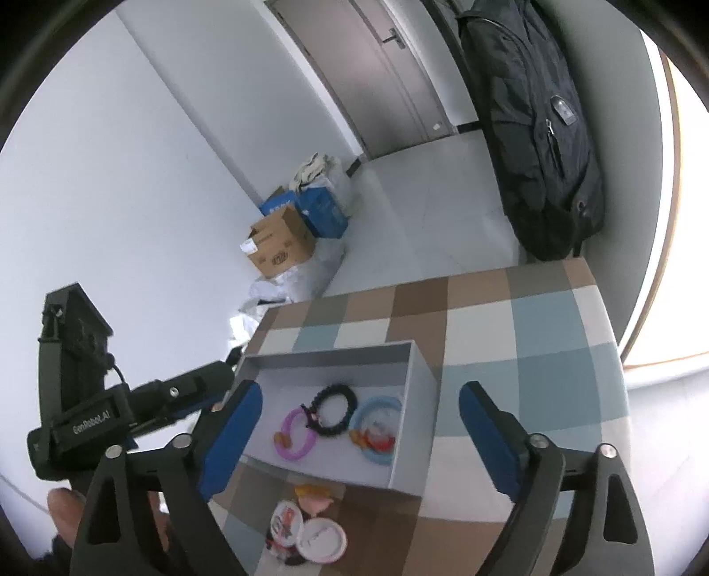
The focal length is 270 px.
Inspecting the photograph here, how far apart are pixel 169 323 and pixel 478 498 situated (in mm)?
1115

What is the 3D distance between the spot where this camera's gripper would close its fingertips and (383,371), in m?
0.090

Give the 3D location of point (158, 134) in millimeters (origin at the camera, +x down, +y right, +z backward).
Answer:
(-764, -896, -764)

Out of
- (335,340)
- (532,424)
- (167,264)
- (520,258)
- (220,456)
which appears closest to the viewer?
(220,456)

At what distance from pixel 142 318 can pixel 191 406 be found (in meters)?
0.981

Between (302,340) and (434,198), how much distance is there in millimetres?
1237

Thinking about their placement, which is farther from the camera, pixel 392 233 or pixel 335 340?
pixel 392 233

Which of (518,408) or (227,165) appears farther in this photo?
(227,165)

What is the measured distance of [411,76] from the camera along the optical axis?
159.8 cm

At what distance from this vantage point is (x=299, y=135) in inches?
64.68

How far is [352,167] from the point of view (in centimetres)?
224.0

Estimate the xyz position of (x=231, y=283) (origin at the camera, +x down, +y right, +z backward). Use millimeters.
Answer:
(-110, -594, -1141)

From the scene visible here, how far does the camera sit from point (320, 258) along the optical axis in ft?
3.887

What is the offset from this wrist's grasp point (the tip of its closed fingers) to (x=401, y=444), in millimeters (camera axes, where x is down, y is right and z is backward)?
(39, 21, -7)

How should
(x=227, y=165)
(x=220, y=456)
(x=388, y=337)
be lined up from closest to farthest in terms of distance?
1. (x=220, y=456)
2. (x=388, y=337)
3. (x=227, y=165)

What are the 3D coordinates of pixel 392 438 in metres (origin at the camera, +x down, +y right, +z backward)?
(0.101, 0.024, -0.194)

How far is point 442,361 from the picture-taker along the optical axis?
22.8cm

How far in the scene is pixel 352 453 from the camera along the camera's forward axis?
20.4 cm

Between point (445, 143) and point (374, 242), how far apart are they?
4.349 feet

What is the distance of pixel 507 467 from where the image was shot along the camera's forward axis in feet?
0.207

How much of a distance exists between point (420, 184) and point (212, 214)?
1.161m

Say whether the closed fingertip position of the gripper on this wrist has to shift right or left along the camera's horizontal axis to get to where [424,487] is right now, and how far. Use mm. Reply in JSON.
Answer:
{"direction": "right", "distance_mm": 43}

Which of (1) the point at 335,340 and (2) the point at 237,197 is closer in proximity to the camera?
(1) the point at 335,340

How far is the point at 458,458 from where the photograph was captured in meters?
0.165

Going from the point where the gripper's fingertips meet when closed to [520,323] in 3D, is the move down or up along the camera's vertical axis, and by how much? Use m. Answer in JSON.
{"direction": "up", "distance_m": 0.023}

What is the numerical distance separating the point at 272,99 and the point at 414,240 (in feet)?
4.723

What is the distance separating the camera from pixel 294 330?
361mm
